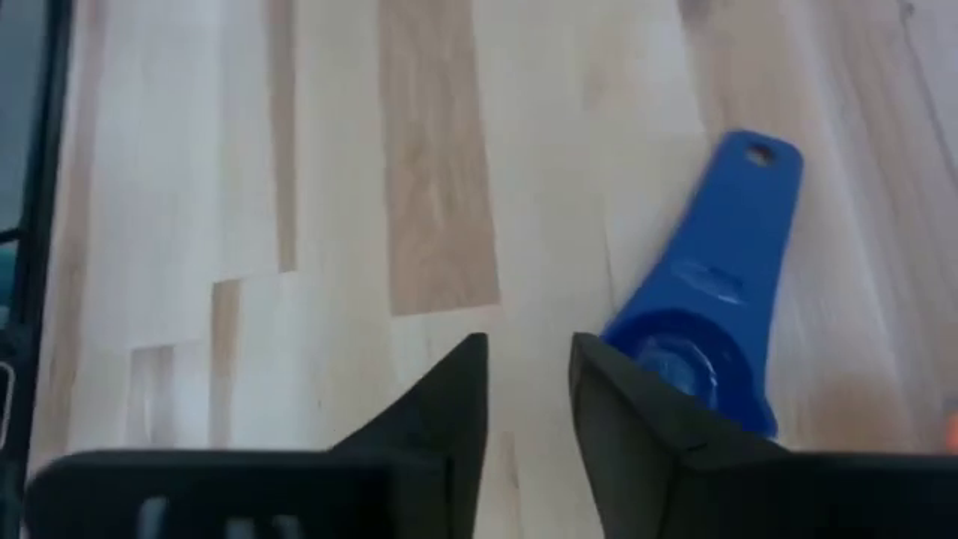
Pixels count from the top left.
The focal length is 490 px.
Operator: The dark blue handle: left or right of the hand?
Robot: right
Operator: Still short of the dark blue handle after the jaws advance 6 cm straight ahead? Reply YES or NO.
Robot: NO
